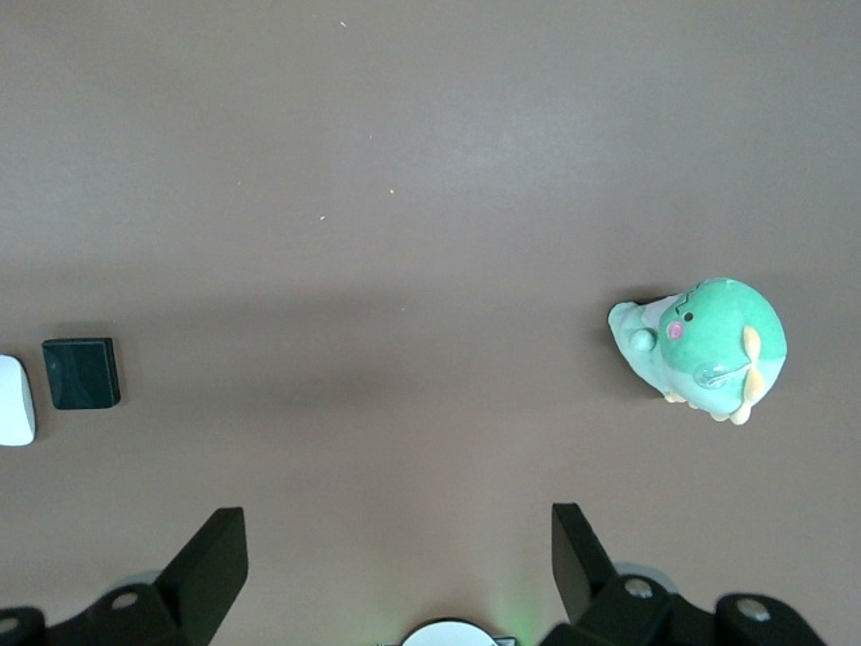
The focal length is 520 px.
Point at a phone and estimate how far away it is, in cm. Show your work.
Position in the image: (81, 372)
Edges: (76, 340), (86, 408)
Size in pixels = √((86 - 76)² + (408 - 340)²) = 69 px
Real size ≈ 8.2 cm
Distance = focal length × real size / size in pixels = 520 × 8.2 / 69 = 61.8 cm
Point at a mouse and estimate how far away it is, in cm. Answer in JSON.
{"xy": [14, 400], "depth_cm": 60.8}
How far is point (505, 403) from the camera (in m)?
0.64
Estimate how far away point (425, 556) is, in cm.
68.2
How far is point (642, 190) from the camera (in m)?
0.59
